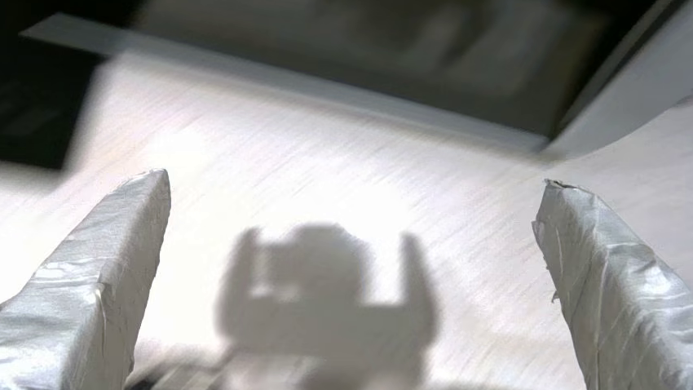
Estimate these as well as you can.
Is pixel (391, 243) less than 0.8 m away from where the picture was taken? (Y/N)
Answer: Y
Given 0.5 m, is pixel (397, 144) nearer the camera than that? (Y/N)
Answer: Y
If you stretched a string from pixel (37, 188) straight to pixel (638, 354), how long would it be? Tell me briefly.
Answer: Best guess: 0.370 m.
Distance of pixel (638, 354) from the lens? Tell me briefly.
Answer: 0.086 m from the camera.
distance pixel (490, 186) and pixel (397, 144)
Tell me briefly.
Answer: Somewhere around 0.071 m.
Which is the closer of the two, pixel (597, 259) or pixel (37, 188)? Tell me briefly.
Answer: Should be pixel (597, 259).
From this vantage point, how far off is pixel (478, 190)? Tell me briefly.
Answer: Around 0.372 m.
